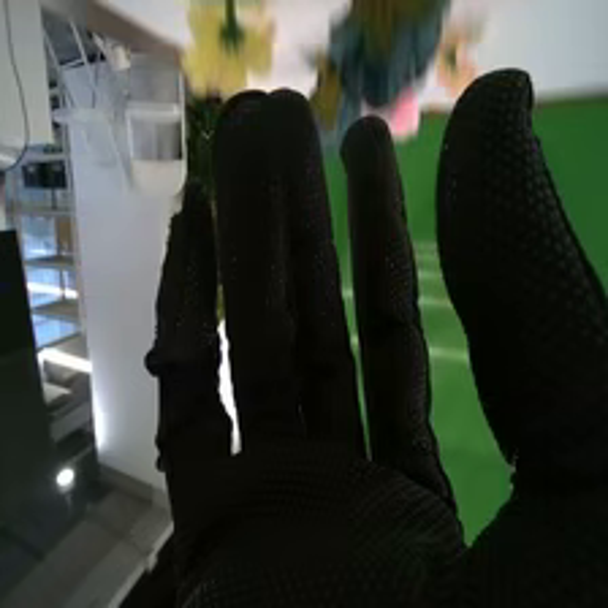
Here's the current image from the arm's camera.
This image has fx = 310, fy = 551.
Depth of the surface at (126, 498) from the viewer?
(A) 3.33 meters
(B) 1.88 meters
A
What is the depth value of the yellow flower @ (229, 47)?
(A) 0.13 meters
(B) 0.45 meters
(C) 0.84 meters
(D) 0.25 meters
A
Is the gap between the camera and the surface at (120, 308) smaller than 7.4 meters?
(A) No
(B) Yes
B
How far away does the surface at (104, 481) sit from the point where this was shot?
(A) 0.87 meters
(B) 3.48 meters
(C) 1.74 meters
(D) 6.96 meters
B
What's the camera's distance to the surface at (115, 166)?
(A) 2.79 meters
(B) 1.70 meters
A
Looking at this photo, what's the depth of the surface at (66, 343)?
(A) 1.98 meters
(B) 4.08 meters
B
